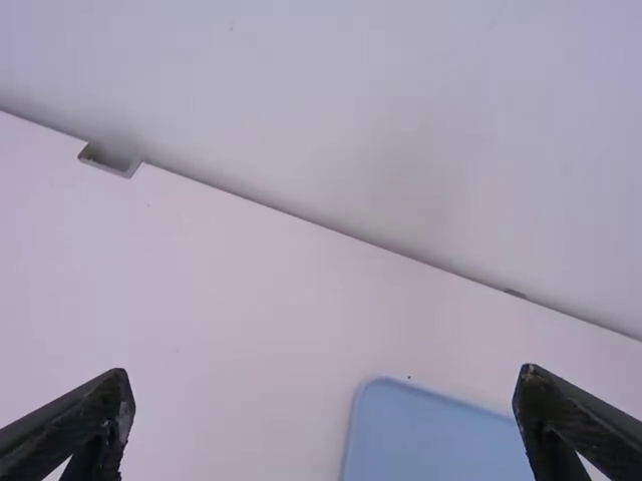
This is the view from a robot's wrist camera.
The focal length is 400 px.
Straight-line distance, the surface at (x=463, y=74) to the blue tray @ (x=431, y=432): 35.5 cm.
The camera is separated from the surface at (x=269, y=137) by 44.3 cm.
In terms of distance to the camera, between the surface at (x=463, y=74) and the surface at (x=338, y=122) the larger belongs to the surface at (x=338, y=122).
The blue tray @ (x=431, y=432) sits 41.1 cm from the camera.
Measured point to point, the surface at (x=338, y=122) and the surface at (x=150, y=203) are 23.5 cm apart.
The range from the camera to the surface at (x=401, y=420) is 40.9 cm.
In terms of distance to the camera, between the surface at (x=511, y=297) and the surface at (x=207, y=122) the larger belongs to the surface at (x=511, y=297).
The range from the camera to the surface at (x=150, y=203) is 45.6 cm.
